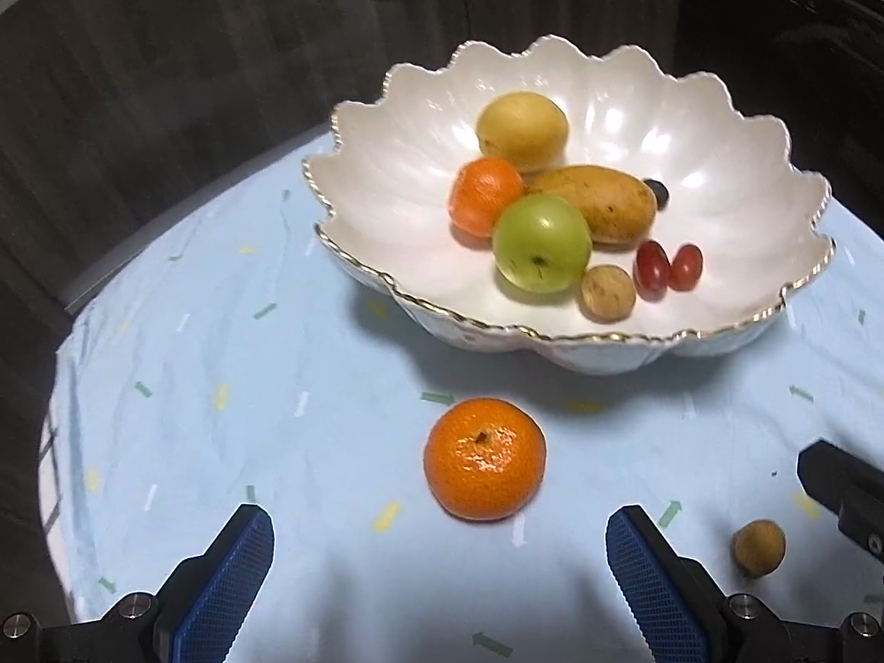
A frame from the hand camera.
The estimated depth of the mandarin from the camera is 166 mm.
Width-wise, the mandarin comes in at 47 mm.
